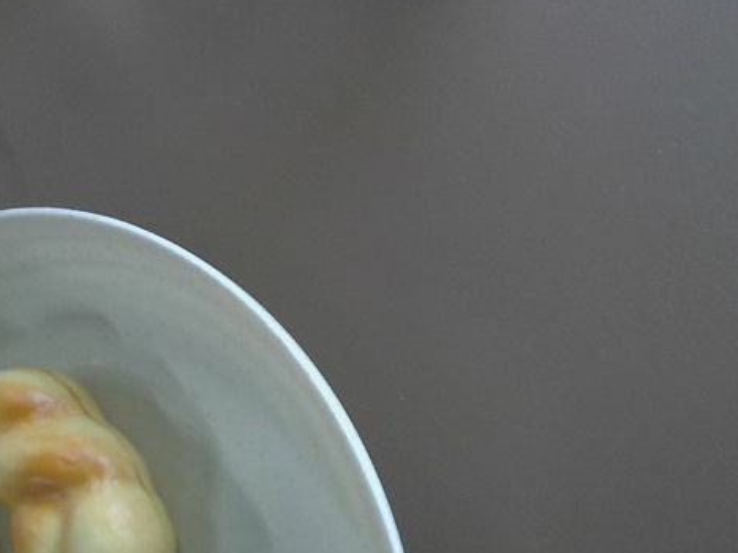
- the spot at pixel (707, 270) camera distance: 13.6 in
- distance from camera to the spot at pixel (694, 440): 13.2 in
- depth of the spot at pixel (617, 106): 14.5 in
